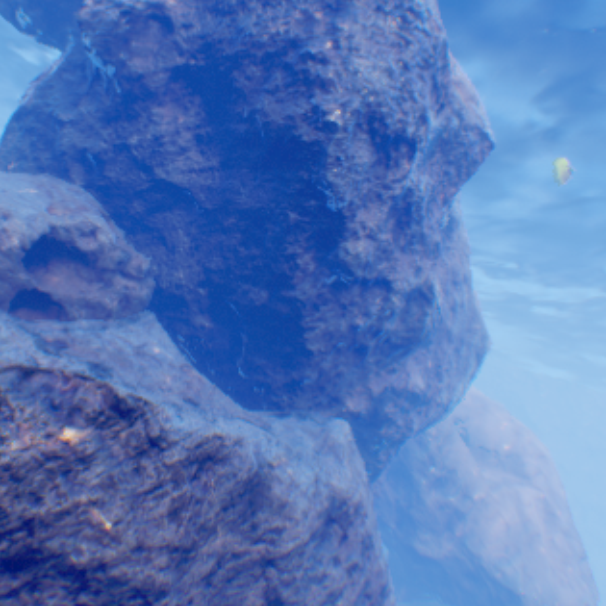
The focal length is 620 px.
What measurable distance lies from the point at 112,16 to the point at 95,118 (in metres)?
1.50

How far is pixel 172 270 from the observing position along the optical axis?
8.94 meters

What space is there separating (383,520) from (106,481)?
12.0m

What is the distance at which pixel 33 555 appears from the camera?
198 inches

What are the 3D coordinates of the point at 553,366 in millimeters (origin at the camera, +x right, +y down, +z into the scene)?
(15318, 3473, 42847)

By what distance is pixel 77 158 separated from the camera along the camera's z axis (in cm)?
848

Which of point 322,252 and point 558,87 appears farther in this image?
point 558,87

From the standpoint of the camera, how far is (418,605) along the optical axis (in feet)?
54.0

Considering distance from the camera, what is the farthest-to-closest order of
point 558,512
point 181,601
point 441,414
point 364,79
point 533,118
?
point 558,512
point 533,118
point 441,414
point 364,79
point 181,601

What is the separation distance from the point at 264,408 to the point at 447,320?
14.7 feet

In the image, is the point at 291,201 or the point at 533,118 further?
the point at 533,118

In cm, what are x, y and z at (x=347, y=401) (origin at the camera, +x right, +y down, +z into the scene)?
(58, 138, 981)

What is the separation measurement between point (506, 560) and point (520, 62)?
36.4ft

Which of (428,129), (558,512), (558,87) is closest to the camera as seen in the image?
(428,129)

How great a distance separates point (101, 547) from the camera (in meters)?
5.29

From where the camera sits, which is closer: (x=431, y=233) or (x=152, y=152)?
(x=152, y=152)

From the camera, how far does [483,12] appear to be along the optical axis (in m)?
12.9

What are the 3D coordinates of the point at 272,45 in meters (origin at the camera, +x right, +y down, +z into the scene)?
(-0.39, -3.30, 7.45)

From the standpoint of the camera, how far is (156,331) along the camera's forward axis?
317 inches

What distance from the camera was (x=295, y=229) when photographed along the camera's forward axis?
26.1ft

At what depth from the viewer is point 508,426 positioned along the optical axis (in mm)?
19024

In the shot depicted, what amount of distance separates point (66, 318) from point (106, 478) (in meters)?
2.90

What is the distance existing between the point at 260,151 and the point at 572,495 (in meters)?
40.2
